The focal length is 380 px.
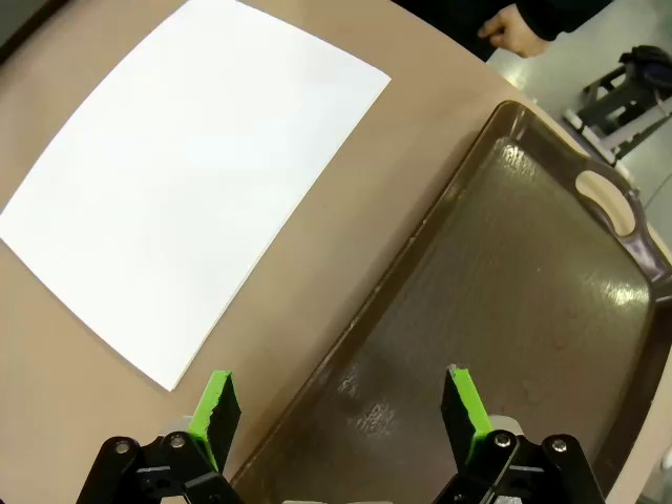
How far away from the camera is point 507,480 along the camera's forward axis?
81mm

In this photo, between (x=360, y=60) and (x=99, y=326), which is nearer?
(x=99, y=326)

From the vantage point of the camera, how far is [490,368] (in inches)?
9.52

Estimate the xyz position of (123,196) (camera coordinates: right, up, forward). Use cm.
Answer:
(-15.8, 5.2, 26.2)

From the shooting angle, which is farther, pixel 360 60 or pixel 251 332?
pixel 360 60

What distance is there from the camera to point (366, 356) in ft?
0.797

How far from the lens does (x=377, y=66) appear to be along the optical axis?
0.288 m

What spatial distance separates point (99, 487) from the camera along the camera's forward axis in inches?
2.62

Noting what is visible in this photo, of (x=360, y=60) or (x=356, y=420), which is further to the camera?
(x=360, y=60)

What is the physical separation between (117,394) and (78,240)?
12.2 cm

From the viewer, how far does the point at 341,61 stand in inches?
11.33

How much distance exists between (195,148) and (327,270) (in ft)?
0.448

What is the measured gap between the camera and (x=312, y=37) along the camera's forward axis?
0.961 ft

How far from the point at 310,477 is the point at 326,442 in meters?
0.027

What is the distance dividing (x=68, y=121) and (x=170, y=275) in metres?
0.189

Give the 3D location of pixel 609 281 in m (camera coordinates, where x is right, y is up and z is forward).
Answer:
(0.231, -0.014, 0.257)

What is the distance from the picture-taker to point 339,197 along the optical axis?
0.263m

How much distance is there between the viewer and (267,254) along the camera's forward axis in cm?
25.5

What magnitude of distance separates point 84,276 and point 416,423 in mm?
262

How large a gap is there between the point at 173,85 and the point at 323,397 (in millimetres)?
273

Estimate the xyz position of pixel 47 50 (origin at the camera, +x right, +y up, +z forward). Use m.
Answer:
(-0.300, 0.228, 0.280)
